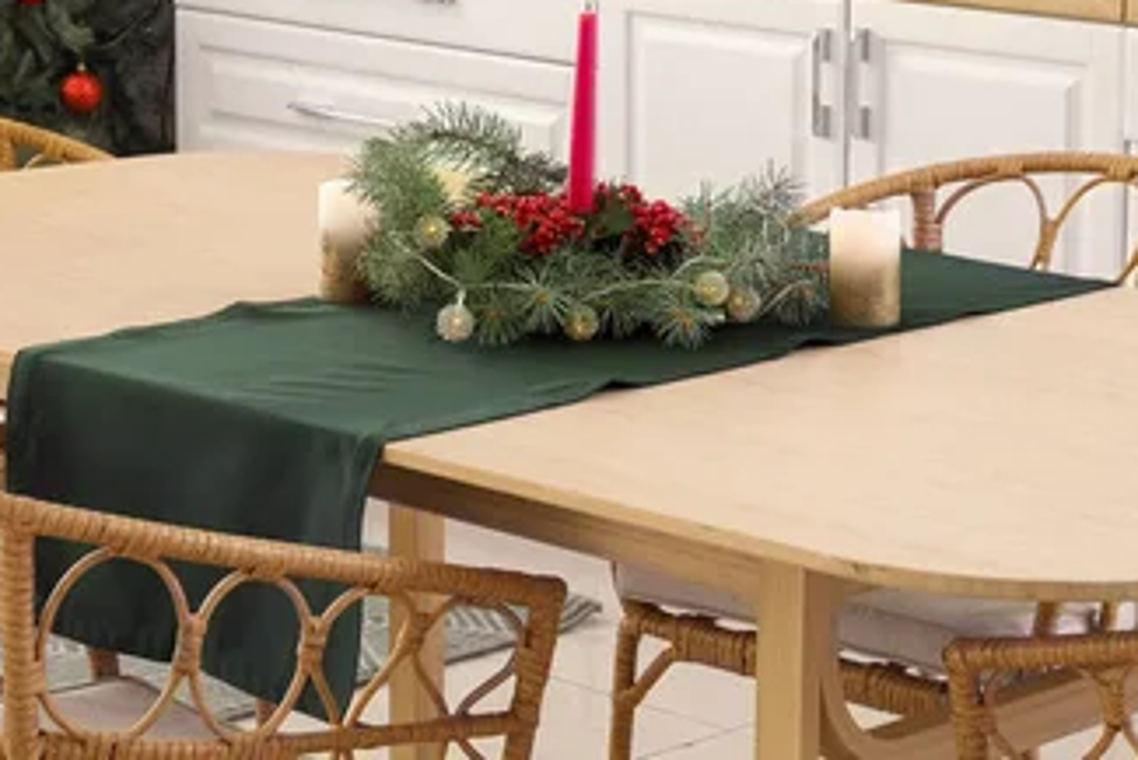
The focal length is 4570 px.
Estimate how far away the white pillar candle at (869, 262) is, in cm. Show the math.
Opposite edges: (864, 209), (864, 330)
Real span: about 9.9 cm
Span in pixels = 330 - 209 = 121 px
Distance from the camera = focal length * real span / span in pixels = 4570 * 9.9 / 121 = 373.9 cm
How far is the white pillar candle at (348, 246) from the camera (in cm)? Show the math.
Opposite edges: (345, 178), (345, 302)
Real span: about 10.3 cm
Span in pixels = 302 - 178 = 124 px
Distance from the camera = focal length * real span / span in pixels = 4570 * 10.3 / 124 = 379.6 cm
